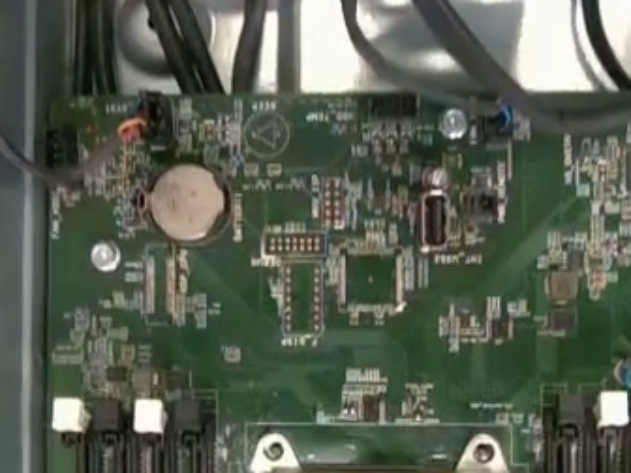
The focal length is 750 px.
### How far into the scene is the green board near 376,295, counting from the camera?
~7.8 in

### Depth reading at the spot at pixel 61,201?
~8.1 in

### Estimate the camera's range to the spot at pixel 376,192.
~7.9 in

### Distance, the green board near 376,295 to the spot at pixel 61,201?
~3.5 in

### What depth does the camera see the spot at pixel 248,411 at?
~7.9 in

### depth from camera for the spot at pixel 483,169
~7.8 in

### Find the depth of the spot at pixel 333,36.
~8.5 in

